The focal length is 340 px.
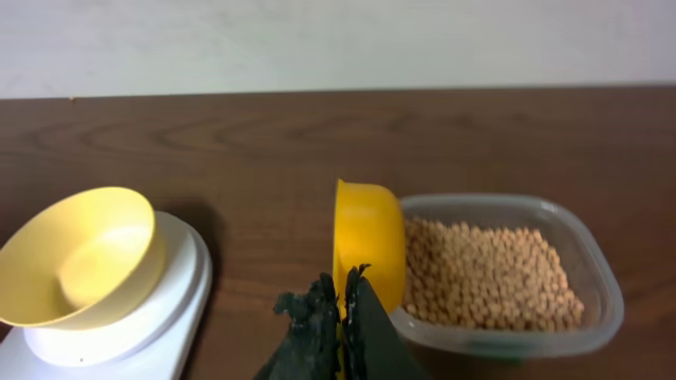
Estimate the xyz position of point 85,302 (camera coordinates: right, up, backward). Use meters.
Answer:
(-0.204, -0.093, -0.277)

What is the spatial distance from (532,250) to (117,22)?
22.43 inches

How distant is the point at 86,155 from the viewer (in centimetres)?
46.2

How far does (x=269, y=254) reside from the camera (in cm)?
34.2

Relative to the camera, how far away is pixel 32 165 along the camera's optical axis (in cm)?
45.5

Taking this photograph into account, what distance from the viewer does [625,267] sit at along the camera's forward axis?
0.315 metres

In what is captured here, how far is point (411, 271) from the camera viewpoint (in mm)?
256

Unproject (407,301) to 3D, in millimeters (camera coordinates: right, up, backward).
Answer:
(51, -79, -239)

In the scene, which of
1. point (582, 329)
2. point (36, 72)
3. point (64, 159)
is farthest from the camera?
point (36, 72)

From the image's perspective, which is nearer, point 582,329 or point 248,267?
point 582,329

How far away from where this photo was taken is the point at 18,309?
244 mm

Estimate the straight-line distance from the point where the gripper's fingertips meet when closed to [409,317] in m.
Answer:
0.143

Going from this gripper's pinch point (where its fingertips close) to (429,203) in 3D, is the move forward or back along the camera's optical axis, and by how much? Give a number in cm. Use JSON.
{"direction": "forward", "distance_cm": 18.9}

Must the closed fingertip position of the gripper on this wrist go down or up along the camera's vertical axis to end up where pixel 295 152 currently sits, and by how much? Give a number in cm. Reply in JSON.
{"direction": "up", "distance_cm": 8.1}

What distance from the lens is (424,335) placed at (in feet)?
0.704

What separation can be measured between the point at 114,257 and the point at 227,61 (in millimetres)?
323

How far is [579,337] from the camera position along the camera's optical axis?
0.209m

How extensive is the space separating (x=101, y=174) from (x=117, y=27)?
0.684 feet

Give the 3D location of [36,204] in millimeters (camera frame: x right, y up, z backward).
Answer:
(-357, -19, -407)

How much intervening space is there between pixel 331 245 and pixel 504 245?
158mm

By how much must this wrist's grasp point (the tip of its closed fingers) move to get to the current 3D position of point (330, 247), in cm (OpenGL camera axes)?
(-0.4, -2.5, -25.0)

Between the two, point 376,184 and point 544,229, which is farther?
point 376,184

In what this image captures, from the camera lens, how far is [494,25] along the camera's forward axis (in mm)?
456

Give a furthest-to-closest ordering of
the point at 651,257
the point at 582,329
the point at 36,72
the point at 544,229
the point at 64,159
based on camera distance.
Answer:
the point at 36,72
the point at 64,159
the point at 651,257
the point at 544,229
the point at 582,329

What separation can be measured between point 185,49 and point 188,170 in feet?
0.626

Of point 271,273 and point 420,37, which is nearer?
point 271,273

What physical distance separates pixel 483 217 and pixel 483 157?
0.519 ft
